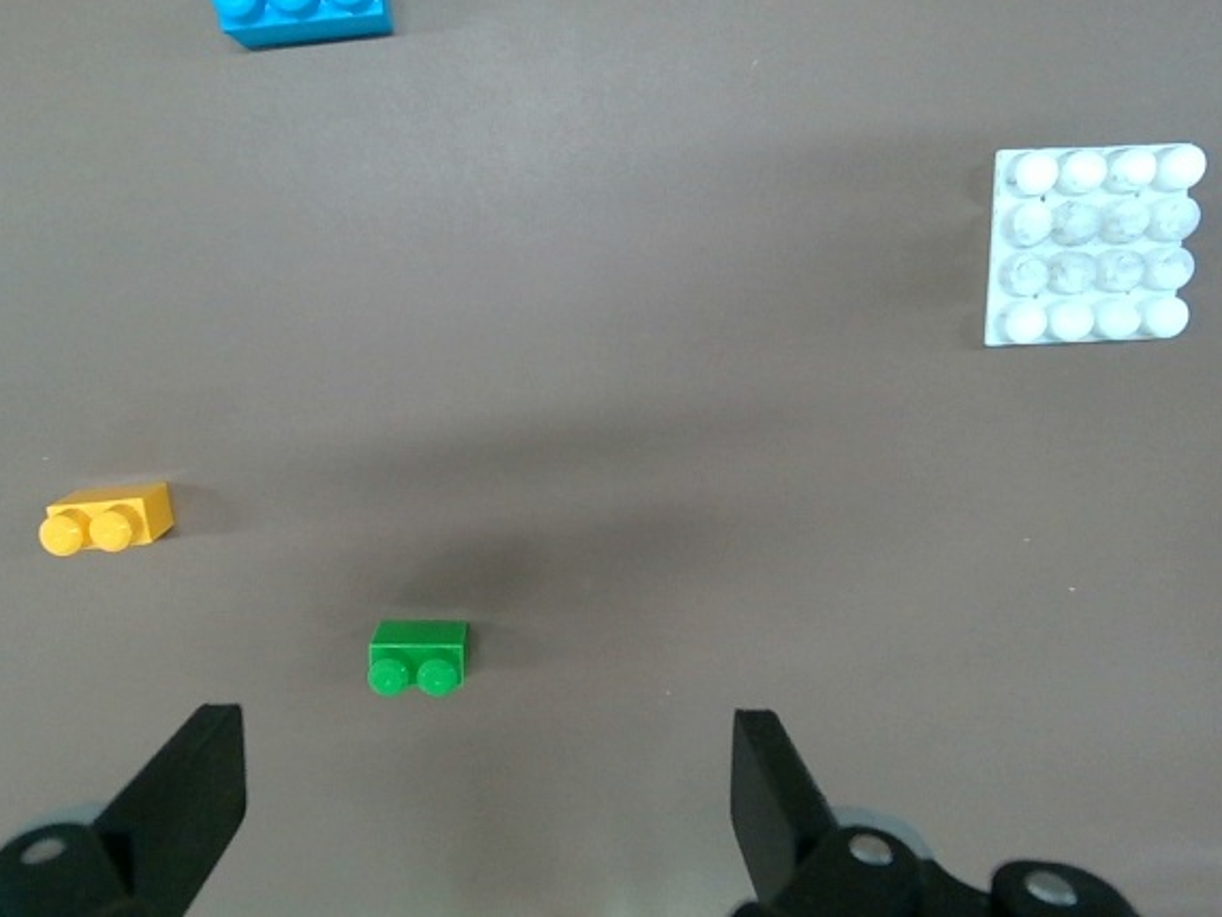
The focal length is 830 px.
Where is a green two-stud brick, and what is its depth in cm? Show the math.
Position in the image: (421, 655)
Edges: (370, 658), (466, 658)
Apparent span = 466 - 370 = 96 px
Real span ≈ 6.3 cm
Depth = focal length · real span / apparent span = 830 · 6.3 / 96 = 54.5 cm
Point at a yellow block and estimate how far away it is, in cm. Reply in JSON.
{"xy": [107, 520], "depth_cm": 50.9}
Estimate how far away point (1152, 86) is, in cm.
53.1
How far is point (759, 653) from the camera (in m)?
0.596
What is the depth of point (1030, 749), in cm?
61.8
